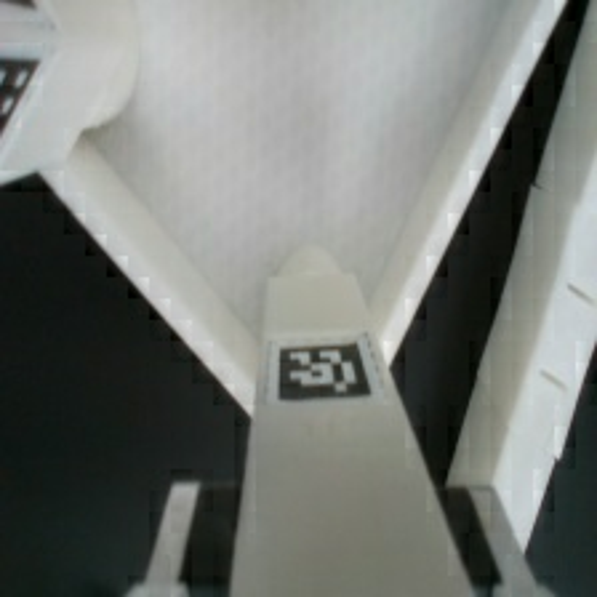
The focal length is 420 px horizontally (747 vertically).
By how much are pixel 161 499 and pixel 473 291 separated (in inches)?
5.87

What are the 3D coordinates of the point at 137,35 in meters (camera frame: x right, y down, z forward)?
(-0.064, -0.056, 0.163)

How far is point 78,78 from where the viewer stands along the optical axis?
0.409 ft

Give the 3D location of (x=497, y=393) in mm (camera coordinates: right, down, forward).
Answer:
(78, 22, 170)

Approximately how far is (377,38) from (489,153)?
4.9 cm

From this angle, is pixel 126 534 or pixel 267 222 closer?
pixel 267 222

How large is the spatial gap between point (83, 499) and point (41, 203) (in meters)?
0.077

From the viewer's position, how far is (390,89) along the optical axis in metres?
0.167

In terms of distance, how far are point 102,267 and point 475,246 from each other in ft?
0.515

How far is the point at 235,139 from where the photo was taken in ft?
0.556

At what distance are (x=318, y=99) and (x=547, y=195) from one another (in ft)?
0.300

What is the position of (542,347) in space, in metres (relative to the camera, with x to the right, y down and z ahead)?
(0.087, 0.011, 0.153)

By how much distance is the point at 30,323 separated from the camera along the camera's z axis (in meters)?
0.182

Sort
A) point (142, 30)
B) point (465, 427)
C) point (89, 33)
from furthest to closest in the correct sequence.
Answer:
point (465, 427)
point (142, 30)
point (89, 33)

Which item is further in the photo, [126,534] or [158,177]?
[126,534]

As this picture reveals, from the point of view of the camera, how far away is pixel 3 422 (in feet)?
0.619

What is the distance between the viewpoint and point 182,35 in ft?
0.536

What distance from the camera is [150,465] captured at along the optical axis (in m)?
0.192

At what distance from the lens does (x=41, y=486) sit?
7.62 inches

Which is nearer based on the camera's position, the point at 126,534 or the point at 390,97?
the point at 390,97

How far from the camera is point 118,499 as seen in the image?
0.639ft

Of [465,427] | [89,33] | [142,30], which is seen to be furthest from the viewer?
[465,427]

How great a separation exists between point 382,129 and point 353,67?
0.018 m
